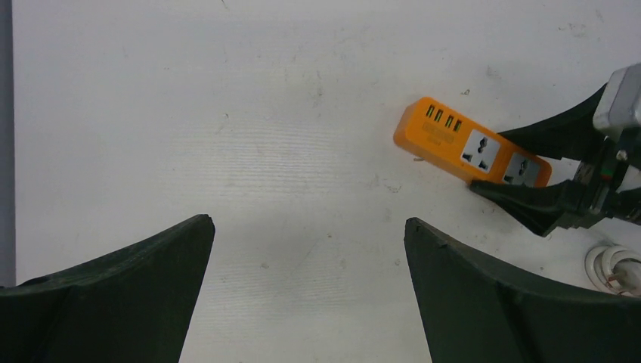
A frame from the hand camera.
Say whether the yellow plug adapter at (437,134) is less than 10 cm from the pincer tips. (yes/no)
No.

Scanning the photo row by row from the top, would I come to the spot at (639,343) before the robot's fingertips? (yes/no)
No.

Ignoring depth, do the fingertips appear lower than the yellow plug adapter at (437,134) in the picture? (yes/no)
Yes.

